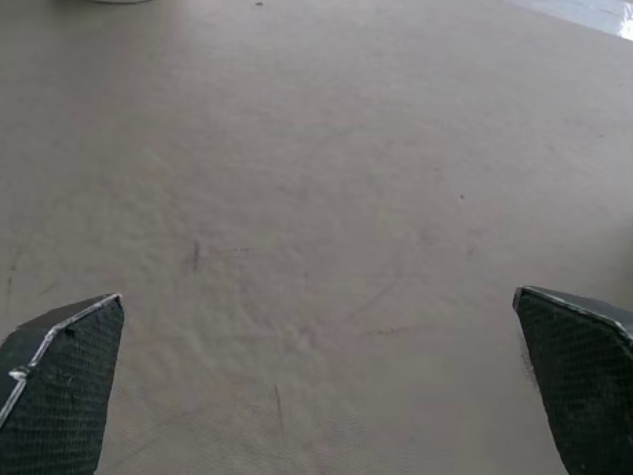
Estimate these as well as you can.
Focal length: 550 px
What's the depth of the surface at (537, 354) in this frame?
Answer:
Approx. 9.9 cm
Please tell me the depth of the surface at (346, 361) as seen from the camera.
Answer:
Approx. 14.5 cm
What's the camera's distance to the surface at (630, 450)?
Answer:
Approx. 7.3 cm
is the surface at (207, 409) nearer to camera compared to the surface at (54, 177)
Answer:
Yes
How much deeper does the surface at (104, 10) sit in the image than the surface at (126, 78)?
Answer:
Approx. 3.5 cm
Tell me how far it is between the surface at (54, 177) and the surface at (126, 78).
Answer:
Approx. 6.5 cm
